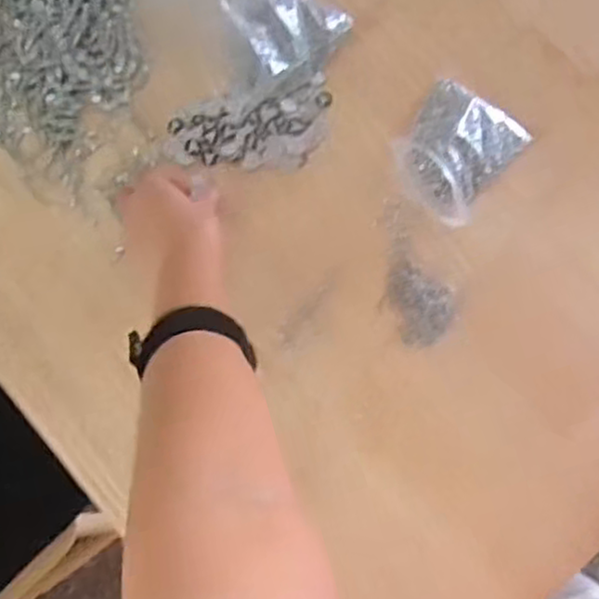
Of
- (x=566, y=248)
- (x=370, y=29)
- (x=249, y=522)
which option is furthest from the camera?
(x=370, y=29)

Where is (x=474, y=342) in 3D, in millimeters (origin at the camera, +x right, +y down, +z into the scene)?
(139, 34, 559)

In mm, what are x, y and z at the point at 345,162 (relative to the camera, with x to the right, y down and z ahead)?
(38, -113, 599)

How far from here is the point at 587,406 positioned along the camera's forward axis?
0.541 m

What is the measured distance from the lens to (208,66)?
60.9 centimetres

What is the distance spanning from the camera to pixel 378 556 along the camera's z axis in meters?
0.531

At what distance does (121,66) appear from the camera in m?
0.630

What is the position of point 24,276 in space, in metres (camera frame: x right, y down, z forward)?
(-0.224, -0.018, 0.600)

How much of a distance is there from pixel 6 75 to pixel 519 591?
1.936 ft

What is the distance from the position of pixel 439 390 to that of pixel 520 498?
0.335ft

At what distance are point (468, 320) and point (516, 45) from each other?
24.7 cm

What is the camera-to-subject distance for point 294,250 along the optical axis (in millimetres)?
584

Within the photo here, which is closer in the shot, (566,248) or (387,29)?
(566,248)

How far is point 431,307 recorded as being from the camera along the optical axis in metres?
0.565

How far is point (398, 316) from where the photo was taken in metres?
0.568

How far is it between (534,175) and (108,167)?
35.5cm

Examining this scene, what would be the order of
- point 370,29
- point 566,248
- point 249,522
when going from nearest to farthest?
point 249,522 < point 566,248 < point 370,29

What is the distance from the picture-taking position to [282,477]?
1.163ft

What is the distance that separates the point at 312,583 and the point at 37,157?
456mm

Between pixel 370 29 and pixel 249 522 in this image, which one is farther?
pixel 370 29

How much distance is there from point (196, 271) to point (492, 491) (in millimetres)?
278

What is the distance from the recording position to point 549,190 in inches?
23.05
